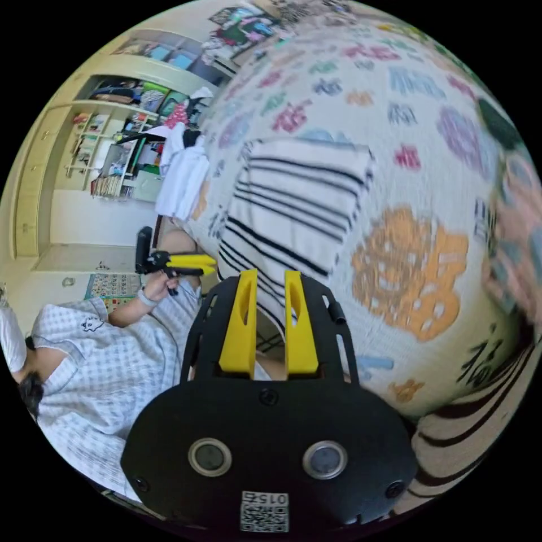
(1) Quick one: depth of the surface at column 293, row 218?
Solution: Approx. 26.3 centimeters
(2) Which of these two is further from the camera: the surface at column 377, row 168, the surface at column 201, row 221?
Solution: The surface at column 201, row 221
(3) I'd like the distance from the camera to the surface at column 172, row 151.
Solution: Approx. 49.4 centimeters
(4) How far into the scene is the surface at column 375, row 167, counting from the camera?
Solution: Approx. 18.5 centimeters
